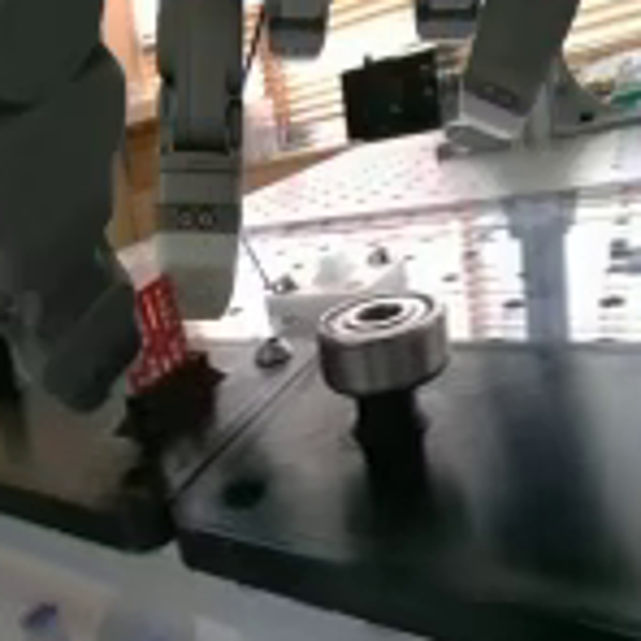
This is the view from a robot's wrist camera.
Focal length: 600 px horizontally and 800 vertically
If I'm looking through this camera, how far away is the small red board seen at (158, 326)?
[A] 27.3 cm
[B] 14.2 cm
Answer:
[B]
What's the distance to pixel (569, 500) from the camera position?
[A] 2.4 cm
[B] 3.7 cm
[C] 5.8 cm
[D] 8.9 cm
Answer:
[D]
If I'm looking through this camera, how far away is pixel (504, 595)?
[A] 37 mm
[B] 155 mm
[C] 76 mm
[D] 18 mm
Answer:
[C]
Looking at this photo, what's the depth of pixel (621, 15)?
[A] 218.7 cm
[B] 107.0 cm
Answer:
[A]
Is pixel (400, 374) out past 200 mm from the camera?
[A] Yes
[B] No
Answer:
[B]
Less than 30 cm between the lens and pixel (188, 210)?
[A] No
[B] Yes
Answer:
[B]
